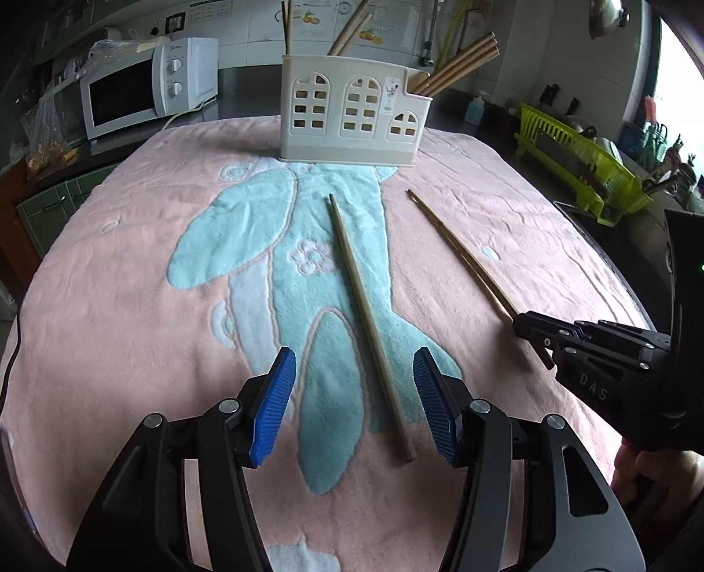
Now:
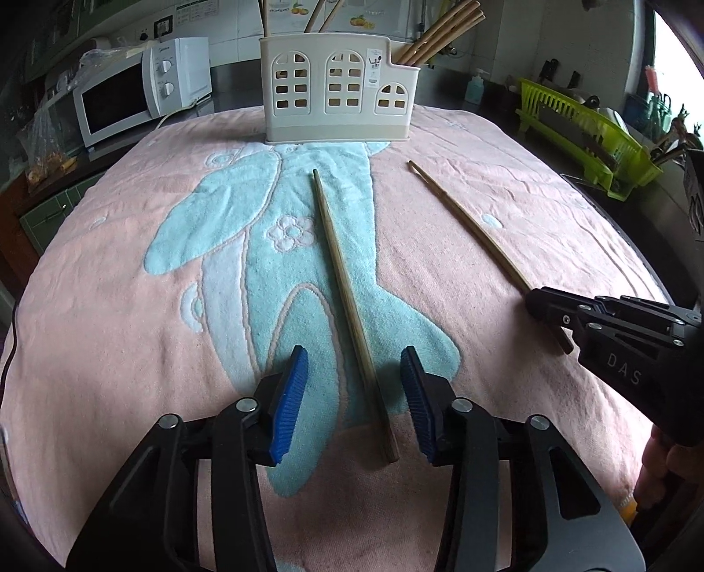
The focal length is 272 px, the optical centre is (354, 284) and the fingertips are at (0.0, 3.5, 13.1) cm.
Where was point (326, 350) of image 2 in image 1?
[351, 368]
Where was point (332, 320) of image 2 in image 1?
[356, 343]
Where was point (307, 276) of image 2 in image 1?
[331, 300]
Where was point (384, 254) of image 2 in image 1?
[397, 283]
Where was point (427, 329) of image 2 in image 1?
[435, 352]
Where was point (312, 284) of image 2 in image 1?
[335, 308]
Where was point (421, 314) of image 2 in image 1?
[430, 339]
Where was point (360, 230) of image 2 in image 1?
[376, 259]
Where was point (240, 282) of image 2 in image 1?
[269, 303]
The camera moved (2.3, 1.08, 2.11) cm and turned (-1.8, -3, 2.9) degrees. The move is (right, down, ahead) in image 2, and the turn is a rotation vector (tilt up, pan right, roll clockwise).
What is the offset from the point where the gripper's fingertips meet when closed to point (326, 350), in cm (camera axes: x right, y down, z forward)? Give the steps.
Same point in image 1: (351, 368)
Lens distortion: small
Without the rotation = (351, 368) rotated by (1.8, 3, -2.9) degrees = (369, 359)
Shift in x = 369 − 326 = 43 px
Pixels from centre = 369 − 354 = 15 px
Depth = (focal length × move right − pixels from centre × move ahead) ÷ shift = (272 × 2.3 − 15 × 2.11) ÷ 43 = (625.6 − 31.65) ÷ 43 = 593.95 ÷ 43 = 13.8 cm
Right of the camera = (x − centre x) × depth ÷ focal length = (326 − 354) × 13.8 ÷ 272 = -1.4 cm
Down from the camera = (y − centre y) × depth ÷ focal length = (350 − 284) × 13.8 ÷ 272 = 3.3 cm
From the fingertips = (right, down, depth) − fingertips = (-1.4, 3.3, 13.8) − (0.0, 3.5, 13.1) = (-1.4, -0.2, 0.7) cm
Between the fingers? maybe
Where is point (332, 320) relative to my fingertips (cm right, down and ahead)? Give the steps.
Same point in image 1: (356, 343)
Lens distortion: small
Without the rotation = (356, 343) rotated by (1.8, 3, -2.9) degrees = (373, 334)
Shift in x = 373 − 332 = 41 px
Pixels from centre = 373 − 354 = 19 px
Depth = (focal length × move right − pixels from centre × move ahead) ÷ shift = (272 × 2.3 − 19 × 2.11) ÷ 41 = (625.6 − 40.09) ÷ 41 = 585.51 ÷ 41 = 14.3 cm
Right of the camera = (x − centre x) × depth ÷ focal length = (332 − 354) × 14.3 ÷ 272 = -1.2 cm
Down from the camera = (y − centre y) × depth ÷ focal length = (320 − 284) × 14.3 ÷ 272 = 1.9 cm
From the fingertips = (right, down, depth) − fingertips = (-1.2, 1.9, 14.3) − (0.0, 3.5, 13.1) = (-1.2, -1.6, 1.2) cm
Between the fingers? no
